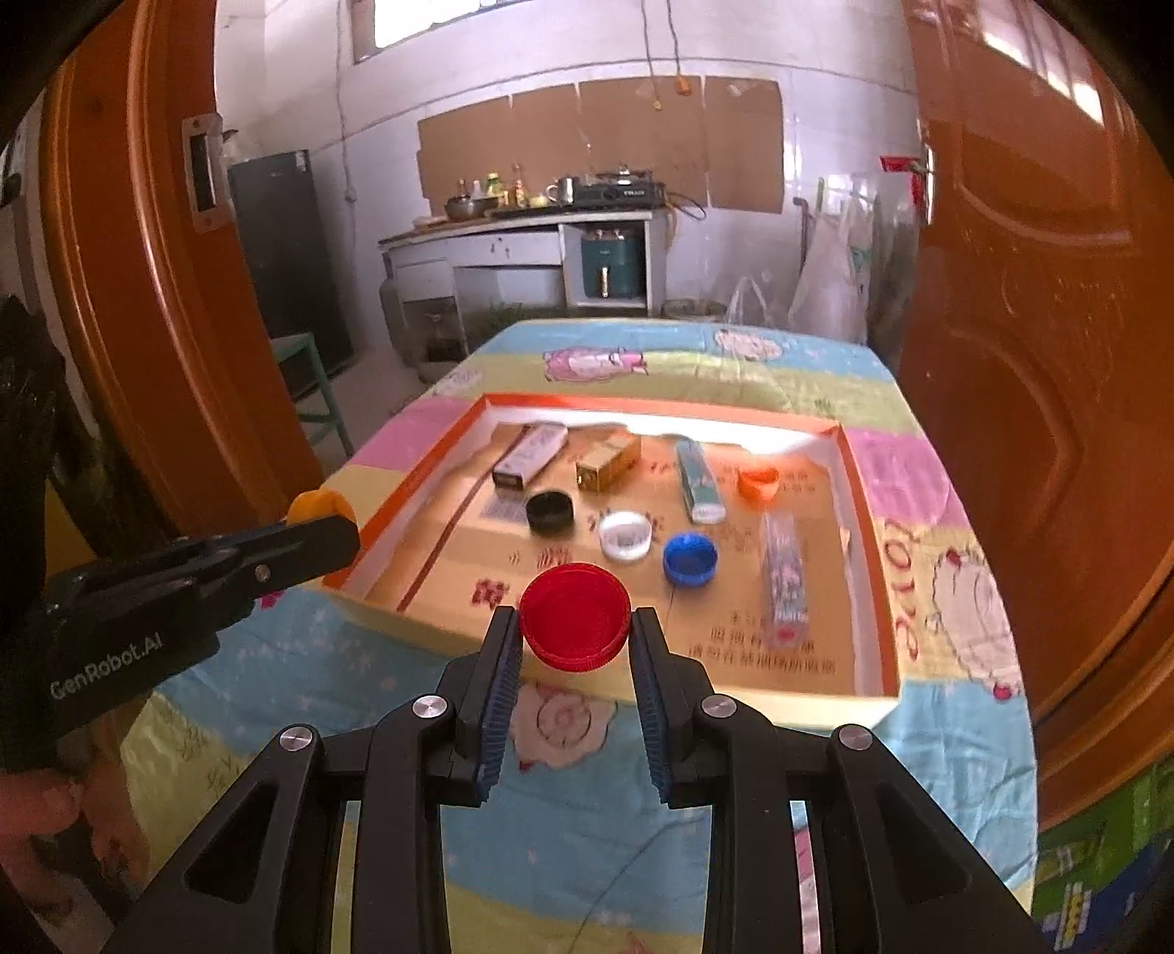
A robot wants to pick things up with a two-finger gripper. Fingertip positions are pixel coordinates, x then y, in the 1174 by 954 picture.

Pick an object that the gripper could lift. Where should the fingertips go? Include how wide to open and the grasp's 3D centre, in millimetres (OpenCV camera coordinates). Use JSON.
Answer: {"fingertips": [[742, 580], [813, 582]], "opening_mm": 43, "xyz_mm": [110, 43, 230]}

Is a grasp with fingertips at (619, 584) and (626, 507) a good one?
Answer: Yes

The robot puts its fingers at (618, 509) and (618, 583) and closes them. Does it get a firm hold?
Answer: Yes

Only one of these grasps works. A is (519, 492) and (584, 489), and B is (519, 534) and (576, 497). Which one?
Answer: B

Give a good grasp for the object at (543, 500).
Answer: [[511, 522], [589, 509]]

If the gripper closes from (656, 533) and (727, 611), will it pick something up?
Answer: No

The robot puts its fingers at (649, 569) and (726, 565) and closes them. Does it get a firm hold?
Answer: Yes

